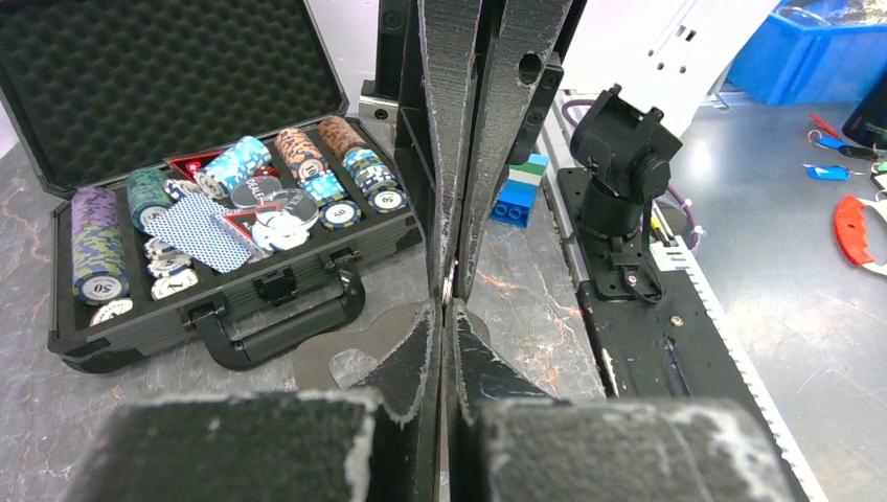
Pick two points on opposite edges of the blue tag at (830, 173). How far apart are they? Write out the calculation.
True size ≈ 5.2 cm
Endpoints: (808, 173), (850, 173)
Apparent size = 850 − 808 = 42 px
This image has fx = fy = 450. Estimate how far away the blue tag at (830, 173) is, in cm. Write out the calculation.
Depth = focal length × true size ÷ apparent size = 450 × 5.2 ÷ 42 = 55.7 cm
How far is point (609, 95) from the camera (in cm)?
40.1
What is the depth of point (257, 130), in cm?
53.8
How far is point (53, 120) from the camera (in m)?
0.474
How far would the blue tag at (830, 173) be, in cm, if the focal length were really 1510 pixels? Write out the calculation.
Depth = focal length × true size ÷ apparent size = 1510 × 5.2 ÷ 42 = 187.0 cm
